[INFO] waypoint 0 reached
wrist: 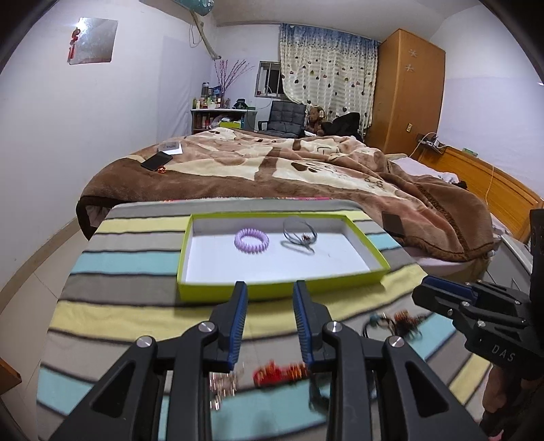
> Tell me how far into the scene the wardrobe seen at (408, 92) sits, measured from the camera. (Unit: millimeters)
around 1288 millimetres
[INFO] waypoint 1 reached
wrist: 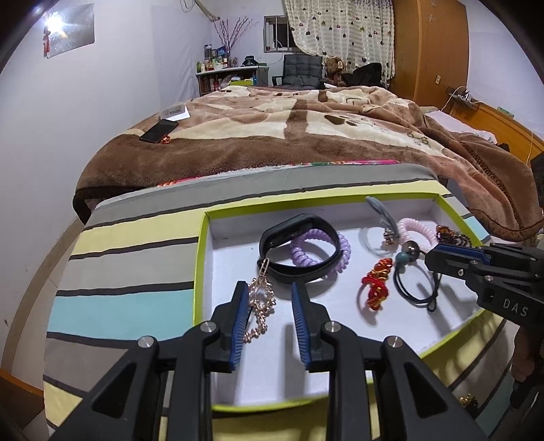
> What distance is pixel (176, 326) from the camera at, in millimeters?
around 133 millimetres
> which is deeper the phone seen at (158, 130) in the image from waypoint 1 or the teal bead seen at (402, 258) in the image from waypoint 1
the phone
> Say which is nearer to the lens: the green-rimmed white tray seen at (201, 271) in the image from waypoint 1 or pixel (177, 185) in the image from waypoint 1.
the green-rimmed white tray seen at (201, 271) in the image from waypoint 1
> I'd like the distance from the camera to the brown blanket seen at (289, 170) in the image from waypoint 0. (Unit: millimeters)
around 869 millimetres
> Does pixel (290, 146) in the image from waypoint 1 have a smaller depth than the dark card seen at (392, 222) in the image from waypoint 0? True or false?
true
